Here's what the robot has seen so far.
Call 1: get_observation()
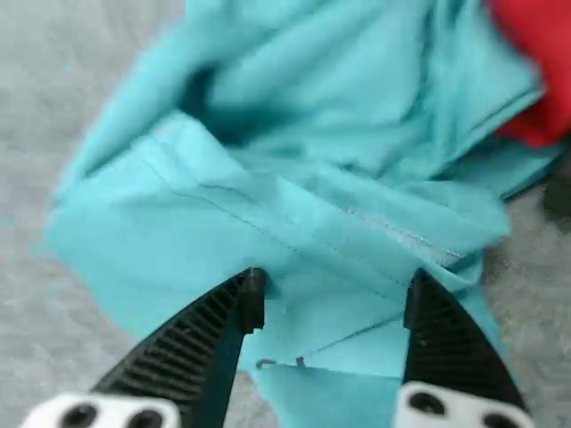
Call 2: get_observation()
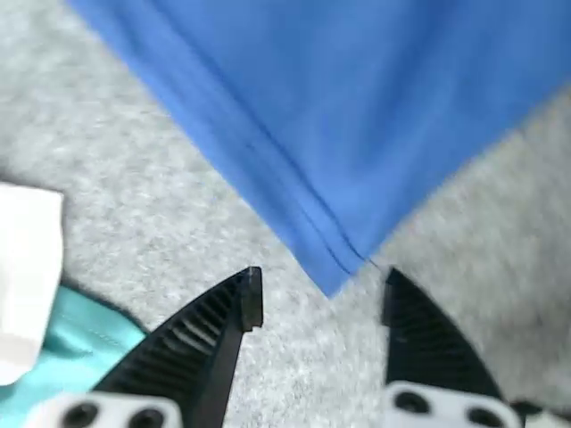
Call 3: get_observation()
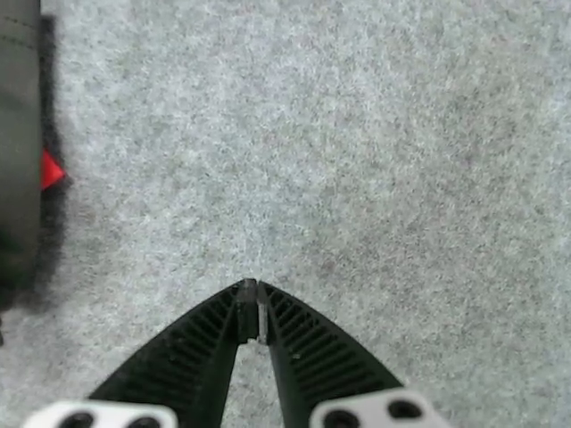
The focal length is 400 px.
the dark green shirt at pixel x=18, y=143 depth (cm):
13.6
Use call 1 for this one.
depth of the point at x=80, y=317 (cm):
17.3
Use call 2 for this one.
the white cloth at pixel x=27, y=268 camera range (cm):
16.9
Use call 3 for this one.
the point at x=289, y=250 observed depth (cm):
15.5
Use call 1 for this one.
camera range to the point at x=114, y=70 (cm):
17.5
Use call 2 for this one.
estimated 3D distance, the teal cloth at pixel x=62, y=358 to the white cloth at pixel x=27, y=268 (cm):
4.0
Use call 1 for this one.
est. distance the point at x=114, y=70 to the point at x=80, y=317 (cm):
10.6
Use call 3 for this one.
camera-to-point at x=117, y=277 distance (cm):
15.1
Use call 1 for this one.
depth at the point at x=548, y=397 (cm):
16.0
